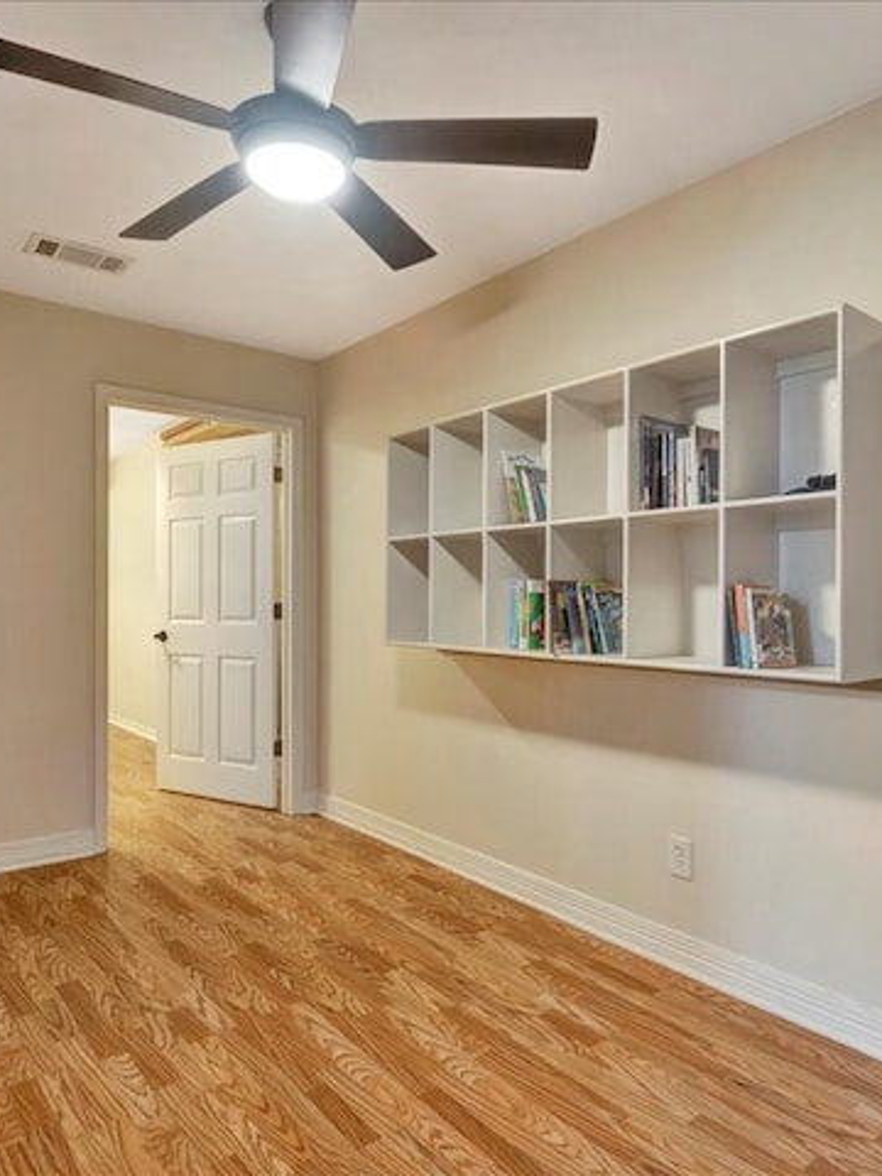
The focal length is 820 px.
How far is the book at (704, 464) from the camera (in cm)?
223.4
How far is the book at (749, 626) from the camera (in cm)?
209.4
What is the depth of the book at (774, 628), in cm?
208.0
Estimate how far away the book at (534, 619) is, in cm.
269.3
